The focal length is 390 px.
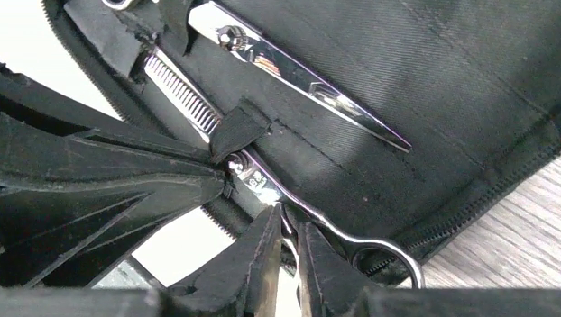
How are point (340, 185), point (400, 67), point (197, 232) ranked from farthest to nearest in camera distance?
1. point (197, 232)
2. point (340, 185)
3. point (400, 67)

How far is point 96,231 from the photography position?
0.384ft

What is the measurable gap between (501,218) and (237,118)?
9.7 cm

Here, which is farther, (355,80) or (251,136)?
(251,136)

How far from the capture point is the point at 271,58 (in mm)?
138

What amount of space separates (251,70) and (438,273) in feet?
0.320

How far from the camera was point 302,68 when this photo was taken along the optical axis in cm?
13.2

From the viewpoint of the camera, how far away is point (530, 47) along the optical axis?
9.7 cm

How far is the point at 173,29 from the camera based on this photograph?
0.519 feet

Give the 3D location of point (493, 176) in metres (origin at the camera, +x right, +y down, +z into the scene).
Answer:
(0.061, 0.005, 0.108)

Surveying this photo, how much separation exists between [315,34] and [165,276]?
161 millimetres

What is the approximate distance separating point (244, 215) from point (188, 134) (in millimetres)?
43

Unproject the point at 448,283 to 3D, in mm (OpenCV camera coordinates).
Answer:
(57, 43, 129)

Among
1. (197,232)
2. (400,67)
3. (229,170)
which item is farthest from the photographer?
(197,232)

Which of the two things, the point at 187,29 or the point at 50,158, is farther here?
the point at 187,29

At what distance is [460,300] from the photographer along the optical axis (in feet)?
0.107

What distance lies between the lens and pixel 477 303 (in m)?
0.032

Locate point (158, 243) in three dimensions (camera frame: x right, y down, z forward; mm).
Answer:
(-67, 47, 215)

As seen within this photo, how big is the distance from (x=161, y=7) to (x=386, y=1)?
90mm

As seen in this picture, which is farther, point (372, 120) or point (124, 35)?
point (124, 35)

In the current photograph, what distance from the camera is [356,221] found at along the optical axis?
5.34 inches

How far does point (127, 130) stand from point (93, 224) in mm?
31

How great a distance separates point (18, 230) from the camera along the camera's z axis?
100 millimetres
